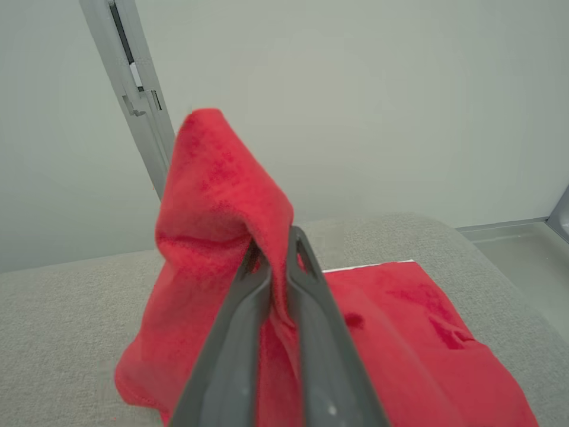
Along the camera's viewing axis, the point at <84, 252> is 68.4 centimeters out.
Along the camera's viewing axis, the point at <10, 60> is 43.5 centimeters out.
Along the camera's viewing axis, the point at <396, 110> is 60.2 centimeters out.
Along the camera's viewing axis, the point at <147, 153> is 57.1 centimeters out.
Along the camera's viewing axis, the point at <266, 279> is 8.1 centimeters out.
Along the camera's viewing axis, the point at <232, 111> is 55.1 centimeters out.
